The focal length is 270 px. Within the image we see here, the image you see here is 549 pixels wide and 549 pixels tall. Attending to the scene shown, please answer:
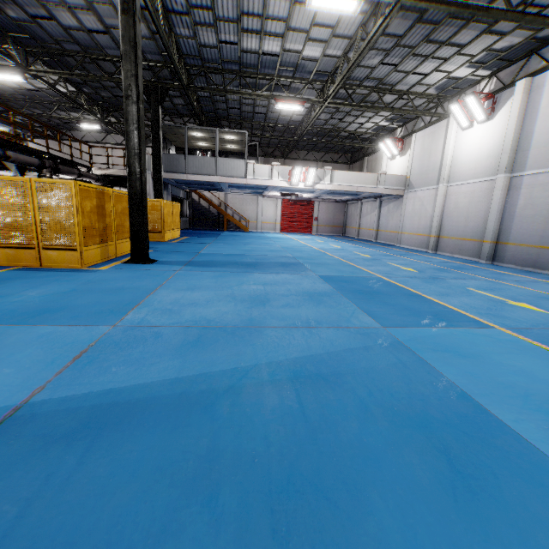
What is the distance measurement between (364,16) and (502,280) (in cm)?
1075

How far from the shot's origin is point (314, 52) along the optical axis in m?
12.7

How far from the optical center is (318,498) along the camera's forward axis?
1.61 metres

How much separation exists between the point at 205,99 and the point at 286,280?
17.3 meters

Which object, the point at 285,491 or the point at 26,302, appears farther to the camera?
the point at 26,302

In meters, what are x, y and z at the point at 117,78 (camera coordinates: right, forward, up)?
(-8.01, 14.05, 10.03)

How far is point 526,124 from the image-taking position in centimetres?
1178

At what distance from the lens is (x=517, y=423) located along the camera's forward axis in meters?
2.34

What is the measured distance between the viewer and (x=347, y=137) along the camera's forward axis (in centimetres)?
2520

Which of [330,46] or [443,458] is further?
[330,46]

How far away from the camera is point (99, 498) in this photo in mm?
1543

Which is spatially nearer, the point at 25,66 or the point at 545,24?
the point at 545,24

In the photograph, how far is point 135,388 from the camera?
252 centimetres

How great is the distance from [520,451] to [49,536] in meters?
3.01

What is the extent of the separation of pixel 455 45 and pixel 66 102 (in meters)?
24.9

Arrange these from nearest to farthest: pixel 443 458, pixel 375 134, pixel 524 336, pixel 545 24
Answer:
pixel 443 458 < pixel 524 336 < pixel 545 24 < pixel 375 134

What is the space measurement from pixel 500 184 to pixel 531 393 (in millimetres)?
13664

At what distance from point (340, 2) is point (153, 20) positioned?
632 centimetres

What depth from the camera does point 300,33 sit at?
445 inches

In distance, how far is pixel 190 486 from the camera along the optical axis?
1639 millimetres

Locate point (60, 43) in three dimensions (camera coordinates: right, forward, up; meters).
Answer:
(-10.18, 13.06, 11.00)

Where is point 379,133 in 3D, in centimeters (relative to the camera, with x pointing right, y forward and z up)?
(897, 2344, 1205)

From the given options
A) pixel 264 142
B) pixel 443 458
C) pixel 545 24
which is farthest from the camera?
pixel 264 142
